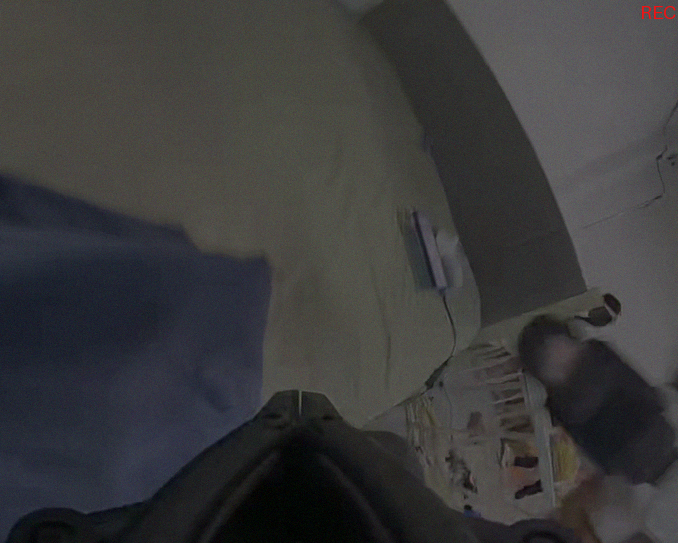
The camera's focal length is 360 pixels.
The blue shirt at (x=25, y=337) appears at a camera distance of 0.11 m.
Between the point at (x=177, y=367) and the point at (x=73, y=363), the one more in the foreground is the point at (x=73, y=363).
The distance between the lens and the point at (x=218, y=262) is 0.23 m.
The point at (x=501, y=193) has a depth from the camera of 0.84 m.
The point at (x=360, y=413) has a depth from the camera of 0.35 m.
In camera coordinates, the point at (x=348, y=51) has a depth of 0.70 m.
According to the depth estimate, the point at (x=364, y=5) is 1.06 m from the camera.
